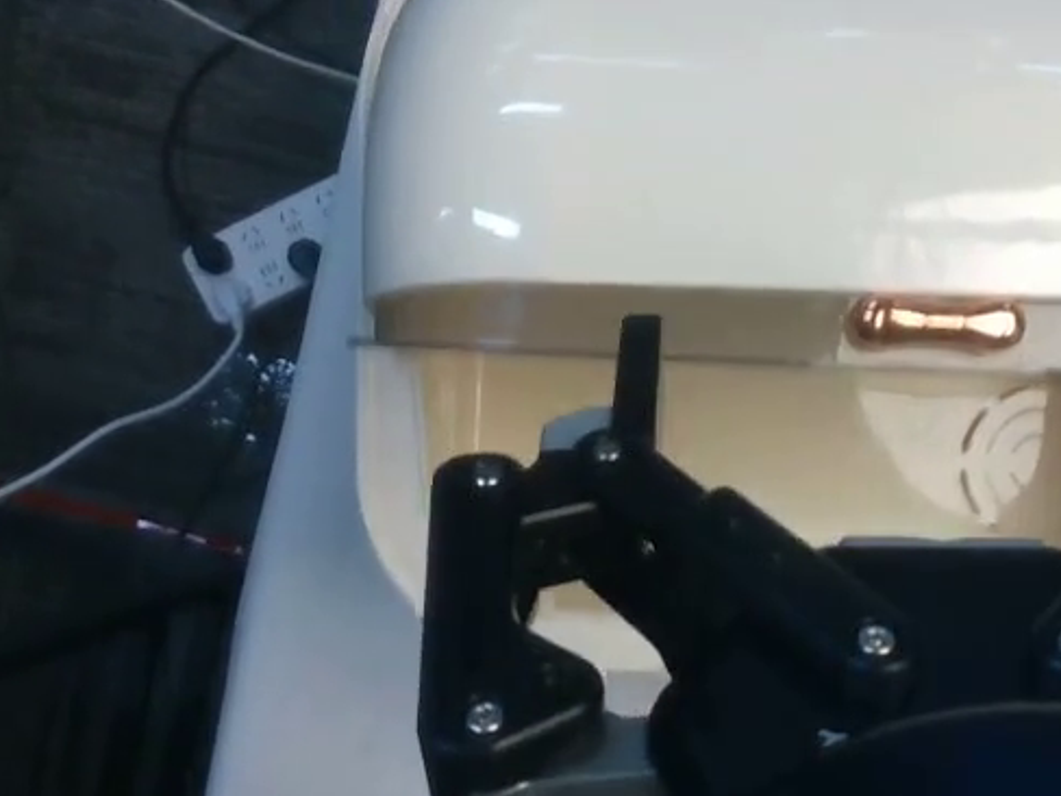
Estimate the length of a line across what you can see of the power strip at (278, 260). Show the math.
Physical size ~ 8.5 cm
Opposite edges: (256, 216), (294, 292)
Size in pixels = sqrt((294 - 256)**2 + (292 - 216)**2) = 85 px
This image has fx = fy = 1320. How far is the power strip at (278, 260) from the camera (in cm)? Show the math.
Distance from the camera = focal length * physical size / size in pixels = 1320 * 8.5 / 85 = 132.0 cm
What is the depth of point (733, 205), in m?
0.339
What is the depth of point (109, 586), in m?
1.420
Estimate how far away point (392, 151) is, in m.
0.352
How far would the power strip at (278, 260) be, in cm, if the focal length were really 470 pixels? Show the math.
Distance from the camera = focal length * physical size / size in pixels = 470 * 8.5 / 85 = 47.0 cm
